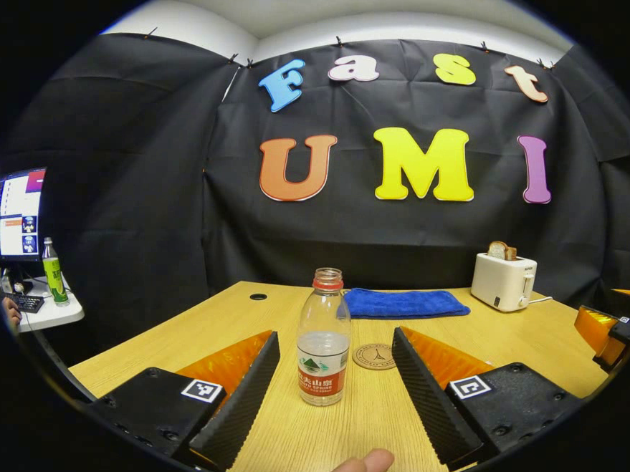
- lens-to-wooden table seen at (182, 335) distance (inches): 14.5
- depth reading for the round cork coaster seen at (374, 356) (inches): 12.4
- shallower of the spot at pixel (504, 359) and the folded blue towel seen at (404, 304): spot at pixel (504, 359)
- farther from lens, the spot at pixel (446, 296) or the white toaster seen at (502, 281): spot at pixel (446, 296)
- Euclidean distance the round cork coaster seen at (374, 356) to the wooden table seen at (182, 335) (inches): 14.6
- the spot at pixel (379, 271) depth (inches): 27.3
